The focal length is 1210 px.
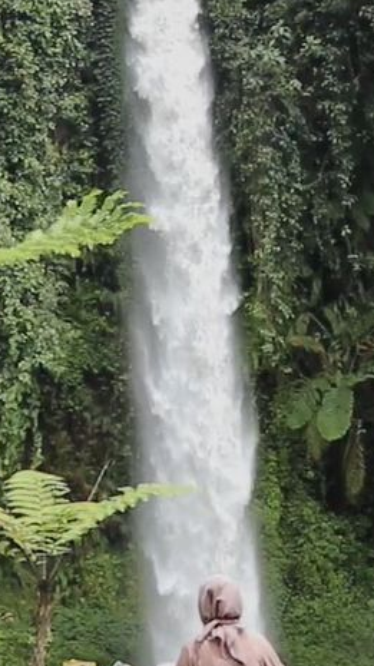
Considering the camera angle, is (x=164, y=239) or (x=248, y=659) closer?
(x=248, y=659)

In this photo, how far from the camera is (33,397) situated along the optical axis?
11149 millimetres

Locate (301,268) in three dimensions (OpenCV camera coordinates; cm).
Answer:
(111, -63, 1170)

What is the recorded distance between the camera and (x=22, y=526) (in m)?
5.54

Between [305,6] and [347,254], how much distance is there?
249 centimetres

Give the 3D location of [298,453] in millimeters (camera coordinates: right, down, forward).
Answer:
(1086, 1168, 11768)

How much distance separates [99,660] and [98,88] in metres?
5.43

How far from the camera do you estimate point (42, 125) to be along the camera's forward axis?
1134cm

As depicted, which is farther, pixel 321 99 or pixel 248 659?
pixel 321 99

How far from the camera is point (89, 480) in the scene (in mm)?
11493

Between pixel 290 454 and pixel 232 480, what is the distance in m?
0.91

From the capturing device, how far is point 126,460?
1137 cm

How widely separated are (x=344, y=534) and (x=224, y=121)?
422 centimetres

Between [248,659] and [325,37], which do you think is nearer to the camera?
[248,659]

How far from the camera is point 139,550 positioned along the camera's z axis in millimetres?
11071

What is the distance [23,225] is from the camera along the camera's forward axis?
11099 millimetres

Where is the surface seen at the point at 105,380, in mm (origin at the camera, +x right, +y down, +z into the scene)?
(-780, 451, 11625)

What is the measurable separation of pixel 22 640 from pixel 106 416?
7.24 ft

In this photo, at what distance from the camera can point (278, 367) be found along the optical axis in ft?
38.3

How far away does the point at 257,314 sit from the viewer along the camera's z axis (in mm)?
11260

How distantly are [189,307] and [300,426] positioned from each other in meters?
1.53
